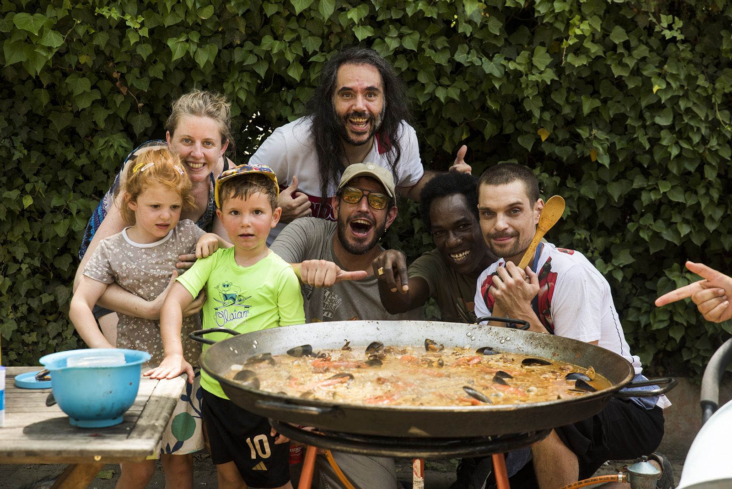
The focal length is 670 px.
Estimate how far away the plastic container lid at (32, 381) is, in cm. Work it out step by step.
Opposite edges: (14, 383), (51, 381)
Actual size ≈ 12.3 cm
Size in the image = √((51 - 14)² + (383 - 381)²) = 37 px
Distance = focal length × actual size / size in the image = 670 × 12.3 / 37 = 222.7 cm
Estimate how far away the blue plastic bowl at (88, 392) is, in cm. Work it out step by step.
Opposite edges: (39, 359), (149, 358)
Actual size ≈ 30.2 cm
Size in the image = √((149 - 39)² + (359 - 358)²) = 110 px
Distance = focal length × actual size / size in the image = 670 × 30.2 / 110 = 183.9 cm
